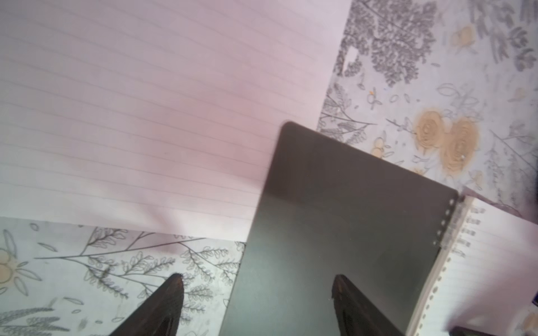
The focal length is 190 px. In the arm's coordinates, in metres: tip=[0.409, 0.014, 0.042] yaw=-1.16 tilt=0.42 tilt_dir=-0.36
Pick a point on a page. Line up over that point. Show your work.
Page: at (150, 93)
Where the gripper would land: (250, 251)
Gap right in the picture: about -0.048 m
Gap up in the picture: about 0.087 m
Picture right, in the arm's axes = (cos(yaw), sin(yaw)) = (cos(-1.16), sin(-1.16)) = (0.399, -0.917)
Picture up, in the arm's axes = (-sin(yaw), cos(yaw)) = (0.917, 0.399)
Move = gap right * picture right + gap up * picture up = -0.048 * (0.399, -0.917) + 0.087 * (0.917, 0.399) = (0.061, 0.079) m
New position = tip + move = (0.409, 0.014) + (0.061, 0.079) = (0.470, 0.093) m
Distance to move = sqrt(0.061^2 + 0.079^2) = 0.100 m
Lined up before the move (within 0.02 m)? 0.100 >= 0.02, so no
